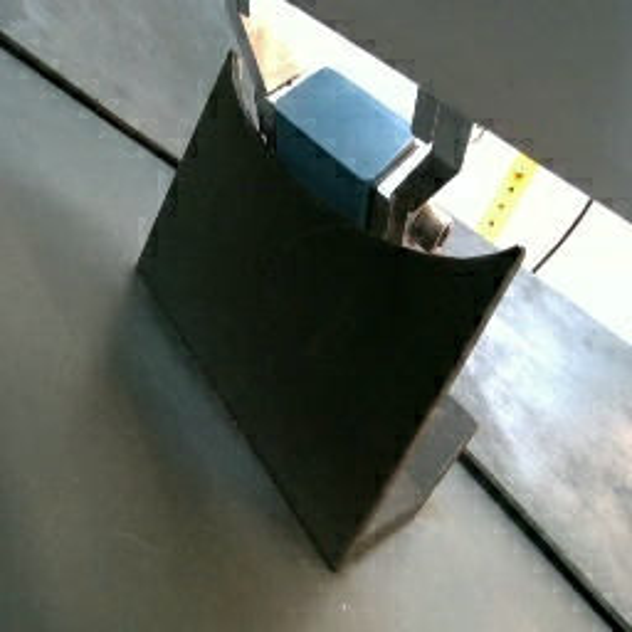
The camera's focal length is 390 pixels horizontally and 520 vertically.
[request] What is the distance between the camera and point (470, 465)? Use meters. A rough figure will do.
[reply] Its depth is about 0.29 m.
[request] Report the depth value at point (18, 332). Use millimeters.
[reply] It's about 86 mm away.
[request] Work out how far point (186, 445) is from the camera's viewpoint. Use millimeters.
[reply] It's about 96 mm away.
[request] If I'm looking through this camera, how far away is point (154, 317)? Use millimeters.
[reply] Its depth is about 136 mm.
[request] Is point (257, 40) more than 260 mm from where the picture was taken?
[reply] No
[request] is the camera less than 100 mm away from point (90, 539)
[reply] Yes
